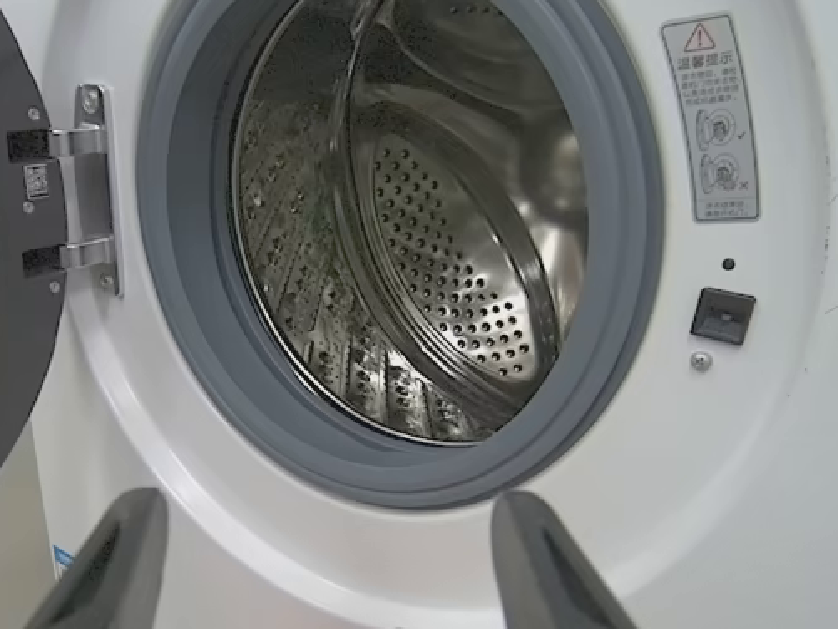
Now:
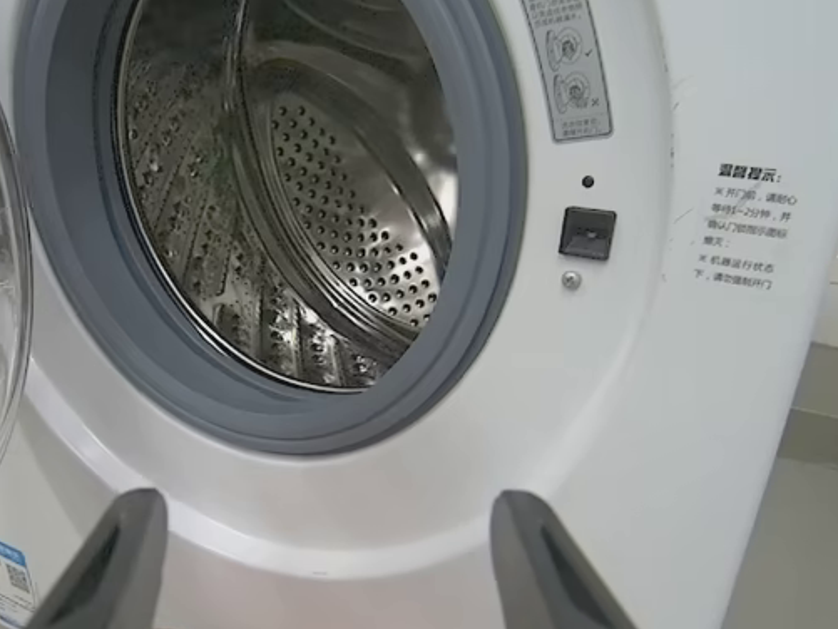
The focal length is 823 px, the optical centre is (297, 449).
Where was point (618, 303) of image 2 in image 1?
[751, 389]
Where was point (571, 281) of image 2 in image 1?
[701, 362]
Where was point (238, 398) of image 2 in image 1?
[326, 441]
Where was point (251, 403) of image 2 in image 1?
[340, 448]
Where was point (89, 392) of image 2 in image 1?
[182, 423]
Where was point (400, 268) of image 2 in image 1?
[493, 316]
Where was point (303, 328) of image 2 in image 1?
[389, 370]
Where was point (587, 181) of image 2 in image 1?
[728, 263]
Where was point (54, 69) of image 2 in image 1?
[180, 108]
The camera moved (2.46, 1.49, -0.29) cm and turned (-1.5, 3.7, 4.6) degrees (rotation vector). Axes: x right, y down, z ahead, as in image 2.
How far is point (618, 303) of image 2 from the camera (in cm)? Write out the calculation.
Match in image 1: (751, 389)
Lens distortion: small
With the camera's turn undone = (751, 389) rotated by (1.5, -3.7, -4.6) degrees = (678, 337)
Disparity in x = 678 - 618 = 60 px
Pixels from centre = 678 - 297 = 381 px
Depth = (focal length · move right - pixels from centre · move ahead) / disparity = (823 · 2.46 - 381 · (-0.29)) / 60 = (2024.58 - (-110.49)) / 60 = 2135.07 / 60 = 35.6 cm
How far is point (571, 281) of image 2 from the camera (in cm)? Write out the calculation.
Match in image 1: (701, 362)
Lens distortion: small
With the camera's turn undone = (701, 362) rotated by (1.5, -3.7, -4.6) degrees = (630, 314)
Disparity in x = 630 - 571 = 59 px
Pixels from centre = 630 - 297 = 333 px
Depth = (focal length · move right - pixels from centre · move ahead) / disparity = (823 · 2.46 - 333 · (-0.29)) / 59 = (2024.58 - (-96.57)) / 59 = 2121.15 / 59 = 36.0 cm
